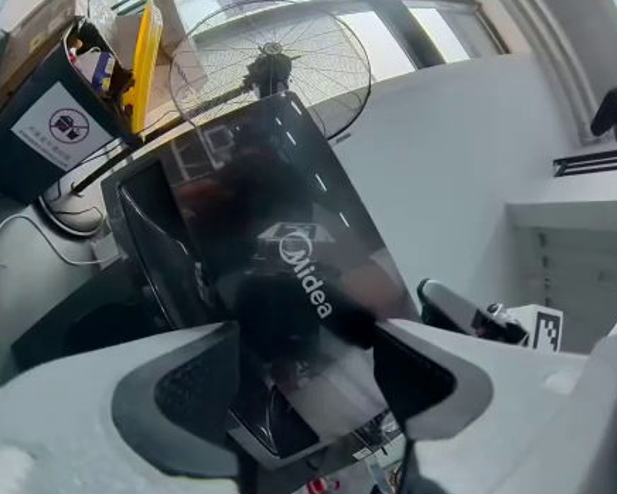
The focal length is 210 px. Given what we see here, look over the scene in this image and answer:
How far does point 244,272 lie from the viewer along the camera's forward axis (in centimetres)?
9.7

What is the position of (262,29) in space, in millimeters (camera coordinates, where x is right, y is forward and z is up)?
(-371, 1121, 1654)

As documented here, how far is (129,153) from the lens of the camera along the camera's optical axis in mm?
678

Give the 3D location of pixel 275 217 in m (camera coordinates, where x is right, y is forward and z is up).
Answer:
(-0.016, 0.099, 0.014)

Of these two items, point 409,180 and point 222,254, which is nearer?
point 222,254

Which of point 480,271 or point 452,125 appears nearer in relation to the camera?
point 452,125

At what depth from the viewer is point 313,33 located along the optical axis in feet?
3.961

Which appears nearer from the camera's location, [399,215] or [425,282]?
[425,282]

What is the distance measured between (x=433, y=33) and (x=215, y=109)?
2.579 metres

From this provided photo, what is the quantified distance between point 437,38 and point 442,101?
1.378 m

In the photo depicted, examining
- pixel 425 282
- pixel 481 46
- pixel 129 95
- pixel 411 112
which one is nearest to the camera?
pixel 425 282

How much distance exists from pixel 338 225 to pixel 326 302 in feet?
0.120

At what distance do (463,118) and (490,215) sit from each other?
0.753 m

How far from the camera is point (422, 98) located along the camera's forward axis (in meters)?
1.082

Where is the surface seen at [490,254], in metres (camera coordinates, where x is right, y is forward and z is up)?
(1.373, 1.335, -0.095)

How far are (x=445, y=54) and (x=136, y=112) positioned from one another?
2732 millimetres

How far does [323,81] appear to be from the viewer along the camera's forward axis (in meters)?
1.262

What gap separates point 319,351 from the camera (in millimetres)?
98

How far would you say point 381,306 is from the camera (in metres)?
0.100

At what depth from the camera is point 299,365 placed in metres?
0.098

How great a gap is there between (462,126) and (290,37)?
1.463 meters

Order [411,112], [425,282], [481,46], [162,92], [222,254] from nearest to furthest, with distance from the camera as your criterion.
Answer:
[222,254] < [425,282] < [162,92] < [411,112] < [481,46]

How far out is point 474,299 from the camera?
4.456 ft
